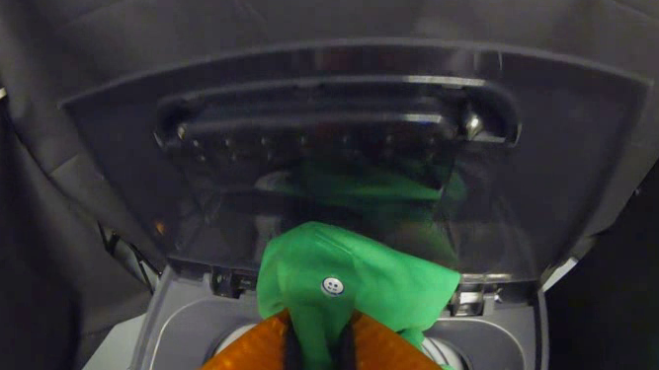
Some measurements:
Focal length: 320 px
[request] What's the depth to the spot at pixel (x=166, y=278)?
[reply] It's 11.7 inches away.
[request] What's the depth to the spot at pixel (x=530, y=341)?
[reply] It's 8.1 inches away.
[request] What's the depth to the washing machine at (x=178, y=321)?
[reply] It's 10.9 inches away.
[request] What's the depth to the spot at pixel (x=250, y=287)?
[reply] It's 11.3 inches away.
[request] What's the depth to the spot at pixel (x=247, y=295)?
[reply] It's 11.3 inches away.
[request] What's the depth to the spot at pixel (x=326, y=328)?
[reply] It's 4.9 inches away.
